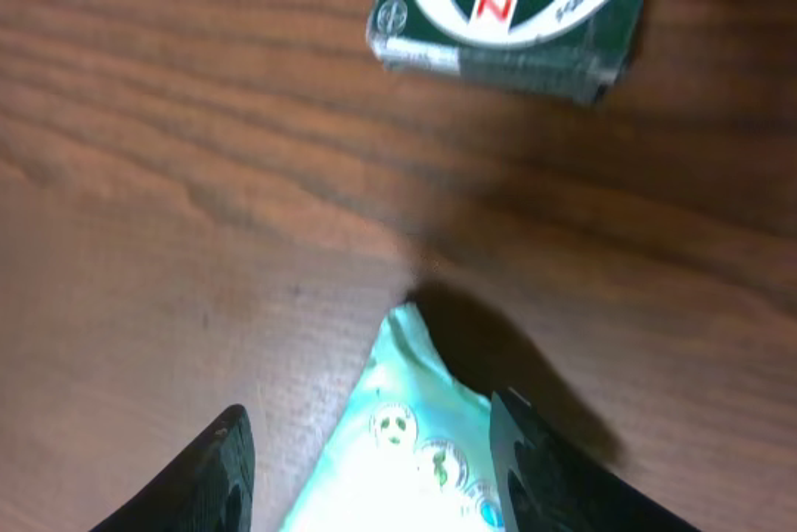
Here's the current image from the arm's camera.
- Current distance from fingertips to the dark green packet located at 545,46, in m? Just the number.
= 0.099
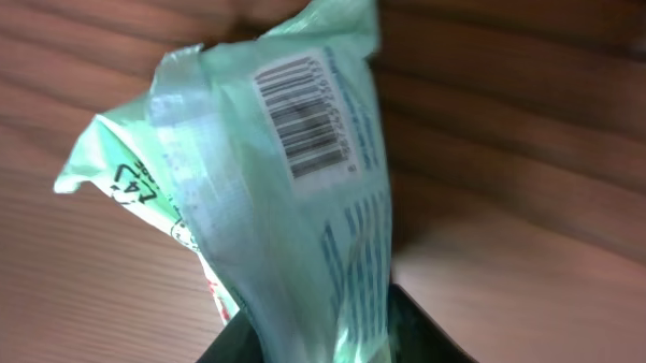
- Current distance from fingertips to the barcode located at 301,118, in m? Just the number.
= 0.055
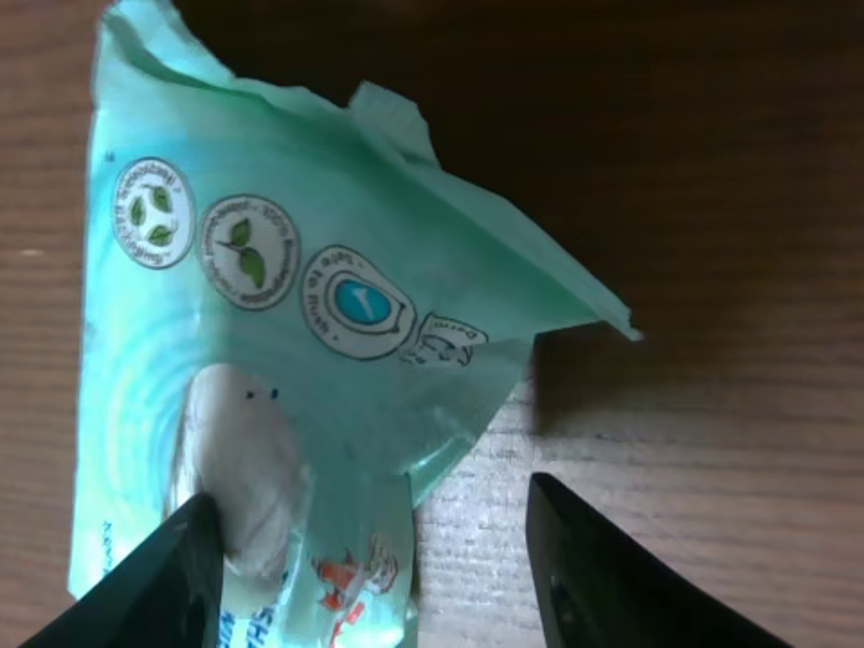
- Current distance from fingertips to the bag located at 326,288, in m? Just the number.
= 0.042
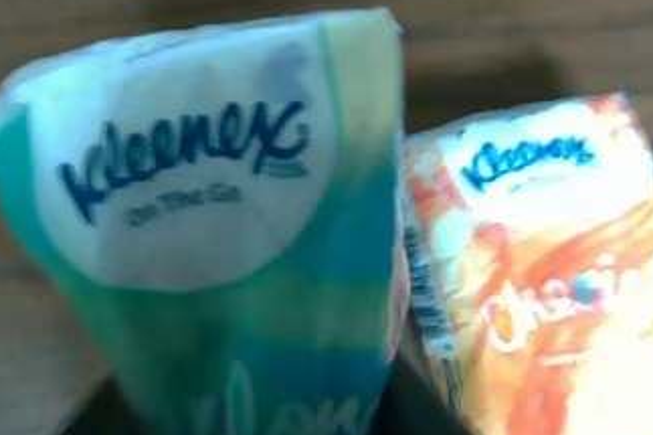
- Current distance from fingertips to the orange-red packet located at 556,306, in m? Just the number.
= 0.071
